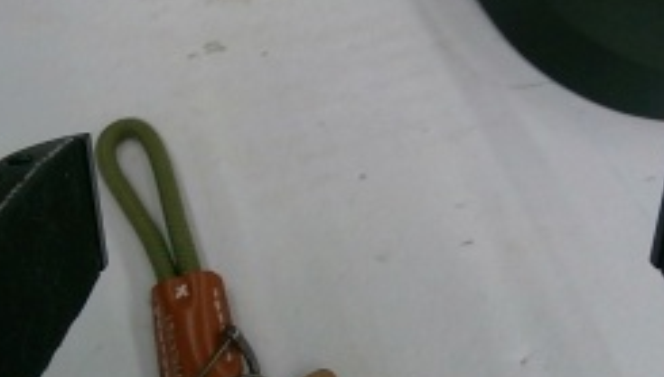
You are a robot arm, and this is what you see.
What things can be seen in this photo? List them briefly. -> Keychain, dark round object, white surface, dark gripper jaws
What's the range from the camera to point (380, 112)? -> Roughly 236 millimeters from the viewpoint.
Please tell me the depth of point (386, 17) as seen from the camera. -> 263 millimeters or so.
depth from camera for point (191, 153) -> Maybe 214 millimeters.
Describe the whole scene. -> A loop of green cord joined to a brown leather piece with a metal ring lies on a white surface marked with small specks and smudges. Part of a dark, round-edged object shows at the top right. Dark gripper parts come in from the left and right edges.
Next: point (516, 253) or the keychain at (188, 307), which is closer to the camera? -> The keychain at (188, 307) is nearer the lens.
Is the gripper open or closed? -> The gripper is open.
